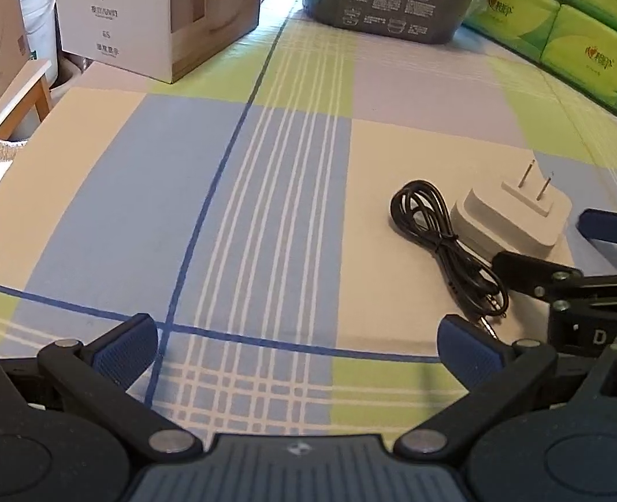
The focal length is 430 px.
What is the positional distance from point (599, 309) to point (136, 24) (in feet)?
1.055

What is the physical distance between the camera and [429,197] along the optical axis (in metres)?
0.220

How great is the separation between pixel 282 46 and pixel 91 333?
0.290 meters

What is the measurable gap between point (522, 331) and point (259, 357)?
12.9 cm

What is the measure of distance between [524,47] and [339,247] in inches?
14.81

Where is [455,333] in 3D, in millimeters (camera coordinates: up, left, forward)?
(-26, -46, 128)

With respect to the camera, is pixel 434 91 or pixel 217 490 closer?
pixel 217 490

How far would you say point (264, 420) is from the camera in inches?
6.21

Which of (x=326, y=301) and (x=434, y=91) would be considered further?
(x=434, y=91)

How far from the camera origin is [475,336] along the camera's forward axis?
0.384 feet

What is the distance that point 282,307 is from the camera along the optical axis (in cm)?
19.0

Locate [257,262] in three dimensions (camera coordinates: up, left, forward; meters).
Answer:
(-0.005, 0.024, 0.203)

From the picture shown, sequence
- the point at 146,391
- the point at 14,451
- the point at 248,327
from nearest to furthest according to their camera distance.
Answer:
1. the point at 14,451
2. the point at 146,391
3. the point at 248,327

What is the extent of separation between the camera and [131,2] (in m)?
0.245

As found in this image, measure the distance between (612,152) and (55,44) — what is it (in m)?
1.466

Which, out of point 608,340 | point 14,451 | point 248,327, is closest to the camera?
point 14,451

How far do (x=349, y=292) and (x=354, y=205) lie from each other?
0.058 m

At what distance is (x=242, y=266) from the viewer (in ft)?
0.659

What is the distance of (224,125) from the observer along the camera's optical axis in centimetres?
26.5

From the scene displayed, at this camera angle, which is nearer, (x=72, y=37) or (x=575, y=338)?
(x=575, y=338)

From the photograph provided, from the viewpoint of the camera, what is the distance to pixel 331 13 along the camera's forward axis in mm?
373

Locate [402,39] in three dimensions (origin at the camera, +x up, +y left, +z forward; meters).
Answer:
(0.212, -0.097, 0.392)

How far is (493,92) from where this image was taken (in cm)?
34.8
